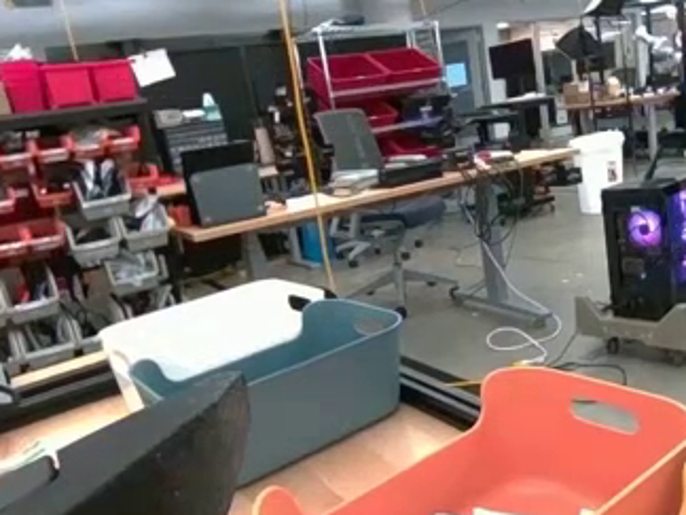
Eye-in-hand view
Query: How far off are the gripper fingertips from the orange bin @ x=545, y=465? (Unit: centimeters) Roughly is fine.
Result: The distance from the fingertips to the orange bin @ x=545, y=465 is 35 centimetres.
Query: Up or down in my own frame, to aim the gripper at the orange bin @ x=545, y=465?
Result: For pointing at the orange bin @ x=545, y=465, the required vertical shift in the end effector's frame is down.
